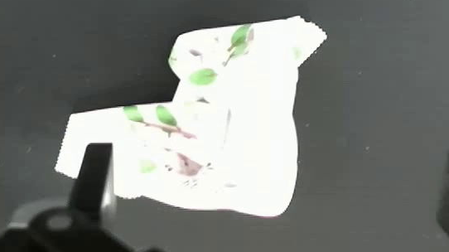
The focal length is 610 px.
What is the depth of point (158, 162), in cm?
42.4
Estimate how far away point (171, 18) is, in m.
0.418
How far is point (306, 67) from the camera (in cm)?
42.9
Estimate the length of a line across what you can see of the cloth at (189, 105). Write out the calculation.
Real size ≈ 12.1 cm
Opposite edges: (169, 205), (206, 29)
Apparent size = √((206 - 169)² + (205 - 29)²) = 180 px
